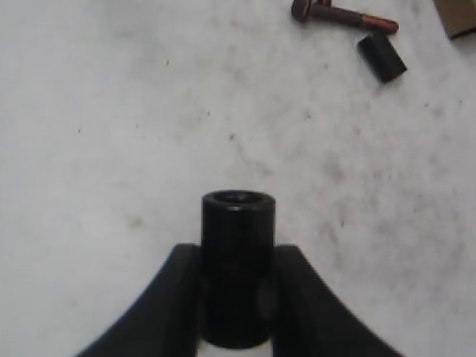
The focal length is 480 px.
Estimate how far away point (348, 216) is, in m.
0.337
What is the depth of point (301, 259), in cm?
10.8
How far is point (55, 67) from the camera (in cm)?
30.9
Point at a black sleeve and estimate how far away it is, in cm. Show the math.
Pixel: (237, 217)
Edges: (236, 348), (238, 190)
Apparent size = sqrt((238 - 236)^2 + (348 - 190)^2) = 158 px
Real size: about 3.6 cm
Depth = focal length * real size / apparent size = 480 * 3.6 / 158 = 10.9 cm
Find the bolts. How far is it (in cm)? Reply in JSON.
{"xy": [342, 18], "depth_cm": 33.5}
